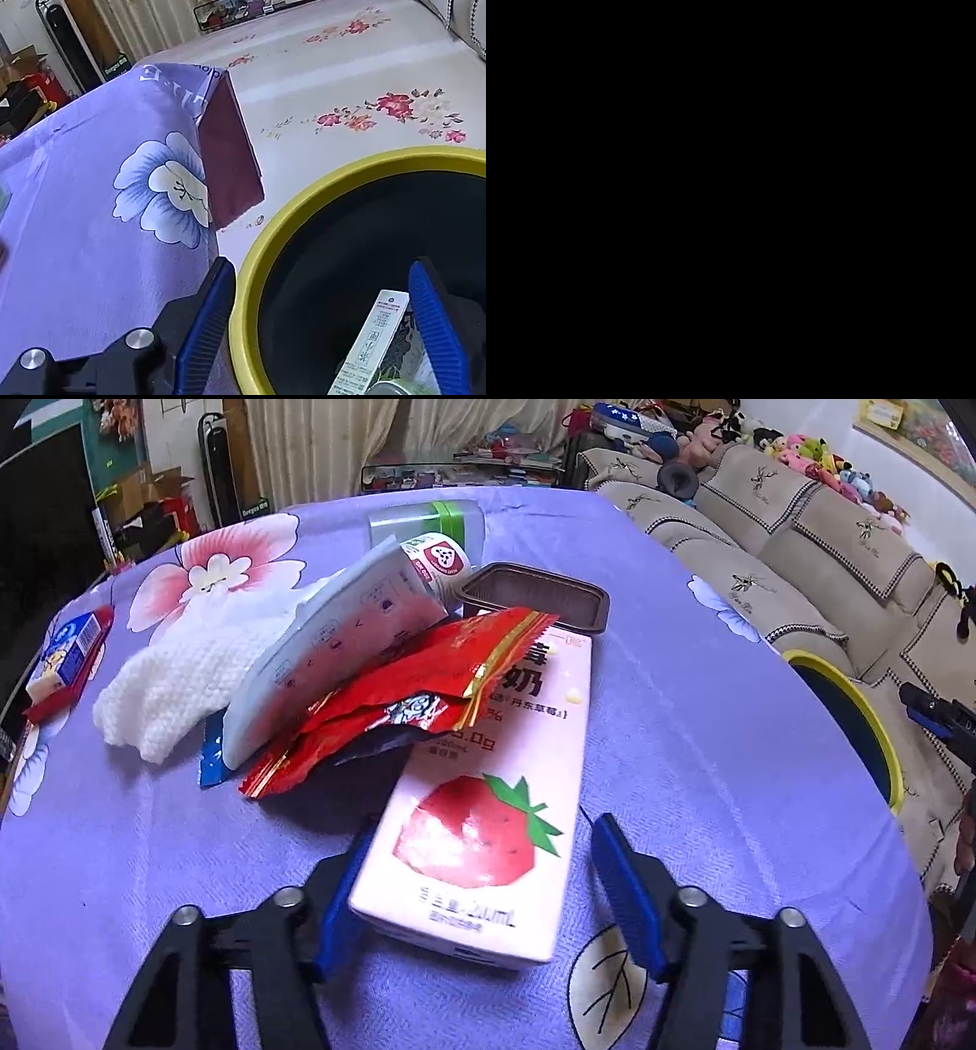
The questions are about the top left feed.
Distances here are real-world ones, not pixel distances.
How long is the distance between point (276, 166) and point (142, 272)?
886 mm

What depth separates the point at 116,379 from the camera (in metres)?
0.071

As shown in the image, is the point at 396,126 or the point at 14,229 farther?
the point at 396,126

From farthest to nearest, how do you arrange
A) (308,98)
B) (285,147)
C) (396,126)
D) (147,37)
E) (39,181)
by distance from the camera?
(147,37) → (308,98) → (285,147) → (396,126) → (39,181)

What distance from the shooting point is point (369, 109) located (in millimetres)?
1110

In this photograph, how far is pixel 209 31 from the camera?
238.7cm

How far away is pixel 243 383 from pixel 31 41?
2.717 meters

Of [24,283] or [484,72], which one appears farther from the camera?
[484,72]

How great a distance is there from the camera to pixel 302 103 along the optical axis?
1278 mm

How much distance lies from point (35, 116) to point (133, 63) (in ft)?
3.479

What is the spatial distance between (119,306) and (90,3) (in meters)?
2.940

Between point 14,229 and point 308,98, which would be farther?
point 308,98

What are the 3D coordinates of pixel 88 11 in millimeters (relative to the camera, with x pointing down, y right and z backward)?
(-1331, -1228, -2439)

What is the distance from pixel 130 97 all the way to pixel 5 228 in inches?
7.82

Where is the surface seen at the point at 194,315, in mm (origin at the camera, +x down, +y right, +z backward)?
(30, -13, -95)

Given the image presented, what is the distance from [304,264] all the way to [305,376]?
0.086 meters

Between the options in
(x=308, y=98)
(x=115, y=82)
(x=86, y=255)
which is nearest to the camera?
(x=86, y=255)

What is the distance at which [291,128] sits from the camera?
119.5 cm

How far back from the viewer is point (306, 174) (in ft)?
3.317

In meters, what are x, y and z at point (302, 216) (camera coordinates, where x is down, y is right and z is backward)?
(0.014, 0.043, -0.273)

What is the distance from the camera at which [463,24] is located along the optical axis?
1074 millimetres

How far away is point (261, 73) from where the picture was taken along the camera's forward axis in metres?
1.577

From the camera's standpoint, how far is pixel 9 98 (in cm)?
189.3
